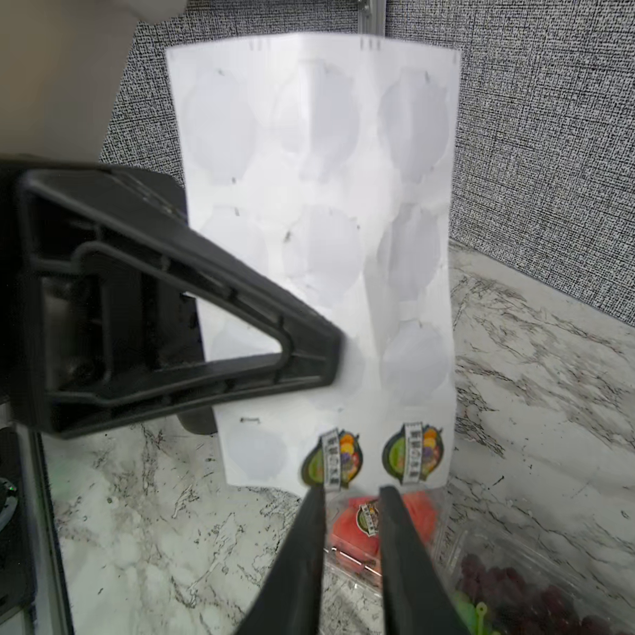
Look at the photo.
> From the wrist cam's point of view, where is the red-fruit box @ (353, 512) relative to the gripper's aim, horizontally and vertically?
Left 2mm and down 209mm
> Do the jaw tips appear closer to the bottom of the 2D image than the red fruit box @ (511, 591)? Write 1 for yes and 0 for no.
0
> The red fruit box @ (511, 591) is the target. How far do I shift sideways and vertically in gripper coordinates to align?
Right 113mm and down 195mm
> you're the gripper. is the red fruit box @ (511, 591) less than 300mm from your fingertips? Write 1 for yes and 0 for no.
1
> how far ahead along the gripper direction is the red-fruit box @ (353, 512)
147mm
